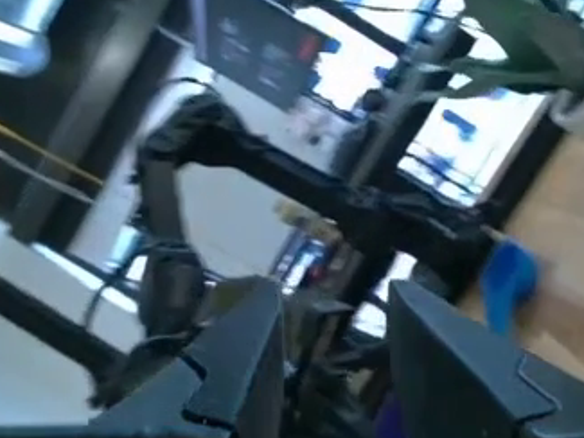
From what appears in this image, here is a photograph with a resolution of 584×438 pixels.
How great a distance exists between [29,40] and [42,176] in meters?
1.08

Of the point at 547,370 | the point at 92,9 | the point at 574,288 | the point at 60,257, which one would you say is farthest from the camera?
the point at 60,257

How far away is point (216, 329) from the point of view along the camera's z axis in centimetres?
8.2

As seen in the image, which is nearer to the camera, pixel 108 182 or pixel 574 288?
pixel 574 288

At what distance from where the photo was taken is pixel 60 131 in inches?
136.88

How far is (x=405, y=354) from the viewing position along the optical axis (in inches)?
3.70

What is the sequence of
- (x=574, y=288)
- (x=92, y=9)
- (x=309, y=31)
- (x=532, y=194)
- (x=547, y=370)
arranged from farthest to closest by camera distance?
(x=92, y=9)
(x=309, y=31)
(x=532, y=194)
(x=574, y=288)
(x=547, y=370)

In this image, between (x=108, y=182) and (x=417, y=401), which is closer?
(x=417, y=401)

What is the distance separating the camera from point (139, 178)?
2.084 ft

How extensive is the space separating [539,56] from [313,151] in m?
2.79

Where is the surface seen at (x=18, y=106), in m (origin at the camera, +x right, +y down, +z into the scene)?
(-1.625, -0.668, 3.411)

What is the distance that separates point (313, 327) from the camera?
0.45m

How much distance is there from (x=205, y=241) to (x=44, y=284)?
1.02 m

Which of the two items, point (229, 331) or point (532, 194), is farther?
point (532, 194)

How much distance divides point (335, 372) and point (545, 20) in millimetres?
344

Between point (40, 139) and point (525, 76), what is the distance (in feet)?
11.21

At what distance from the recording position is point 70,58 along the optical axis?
11.215 ft

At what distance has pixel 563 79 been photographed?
51.7 cm

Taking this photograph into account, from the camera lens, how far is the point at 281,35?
1.26 meters

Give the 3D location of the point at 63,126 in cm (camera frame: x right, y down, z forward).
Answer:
(-137.7, -55.9, 347.4)

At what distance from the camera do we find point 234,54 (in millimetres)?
1461

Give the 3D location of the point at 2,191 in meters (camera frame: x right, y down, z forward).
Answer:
(-1.735, -0.167, 3.452)

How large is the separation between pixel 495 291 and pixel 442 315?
0.54 meters
